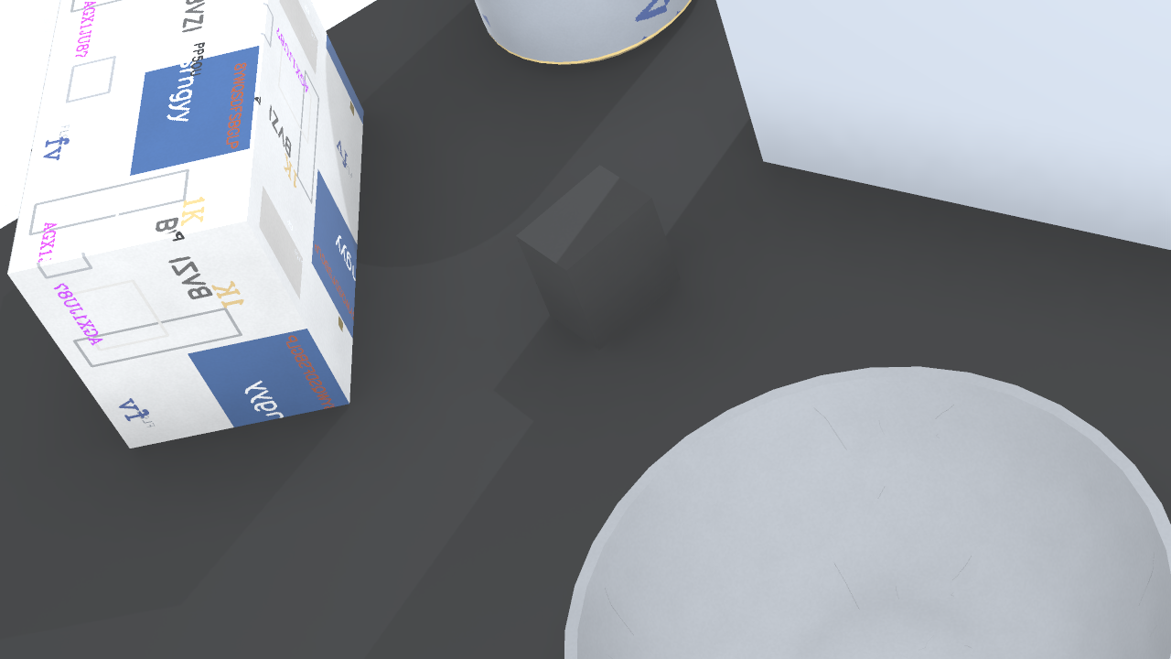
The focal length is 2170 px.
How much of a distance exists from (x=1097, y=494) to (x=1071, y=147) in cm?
10.9

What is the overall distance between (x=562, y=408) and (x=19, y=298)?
19.4 cm

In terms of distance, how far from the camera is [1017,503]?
0.509 metres

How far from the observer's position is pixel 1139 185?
0.556m

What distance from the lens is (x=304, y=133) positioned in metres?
0.621

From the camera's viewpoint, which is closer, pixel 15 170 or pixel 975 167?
pixel 975 167

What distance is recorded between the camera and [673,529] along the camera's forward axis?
51.7 centimetres

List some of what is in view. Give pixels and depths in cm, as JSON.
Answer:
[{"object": "box", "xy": [195, 211], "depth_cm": 56.1}]

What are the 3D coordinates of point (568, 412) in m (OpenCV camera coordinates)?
(-0.005, 0.022, 0.589)

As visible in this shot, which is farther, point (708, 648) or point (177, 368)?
point (177, 368)

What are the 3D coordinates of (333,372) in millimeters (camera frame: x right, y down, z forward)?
(-70, 12, 602)

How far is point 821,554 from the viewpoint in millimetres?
526

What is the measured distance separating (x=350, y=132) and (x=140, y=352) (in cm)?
11.5

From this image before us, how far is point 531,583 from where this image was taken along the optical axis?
555 millimetres

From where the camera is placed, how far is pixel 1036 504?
19.89 inches

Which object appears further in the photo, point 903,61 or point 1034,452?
point 903,61

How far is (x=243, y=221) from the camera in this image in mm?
555

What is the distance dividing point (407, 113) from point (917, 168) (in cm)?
17.4
